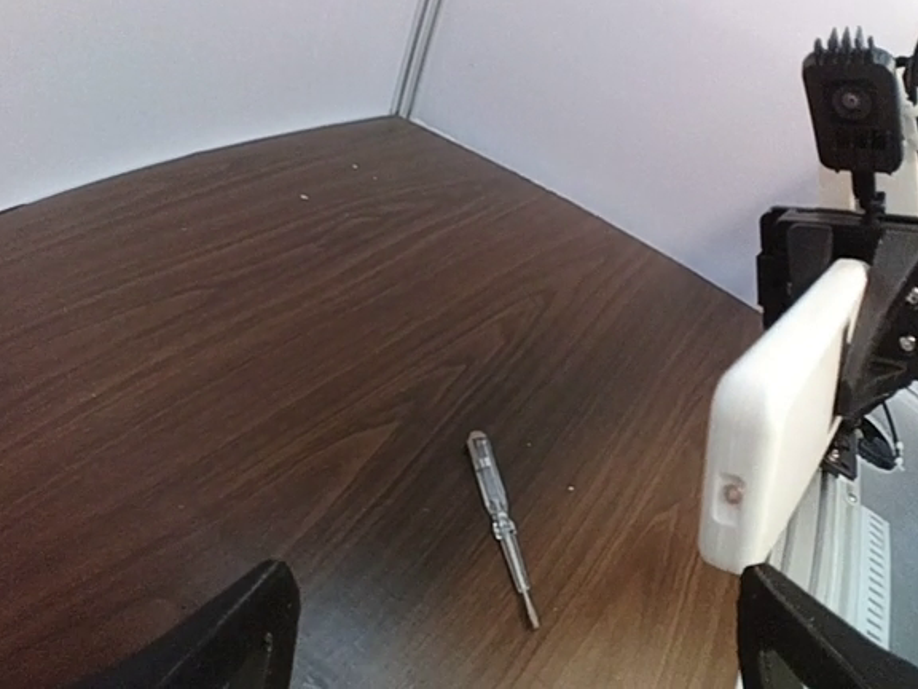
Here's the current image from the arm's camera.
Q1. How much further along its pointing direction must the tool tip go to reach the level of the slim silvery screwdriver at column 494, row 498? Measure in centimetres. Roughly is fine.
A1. Around 18 centimetres to go.

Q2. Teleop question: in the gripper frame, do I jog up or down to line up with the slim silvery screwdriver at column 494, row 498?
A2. You'd move down.

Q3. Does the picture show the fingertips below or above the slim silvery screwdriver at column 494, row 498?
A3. In the picture, the fingertips are below the slim silvery screwdriver at column 494, row 498.

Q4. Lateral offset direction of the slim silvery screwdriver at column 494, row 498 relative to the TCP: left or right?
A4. left

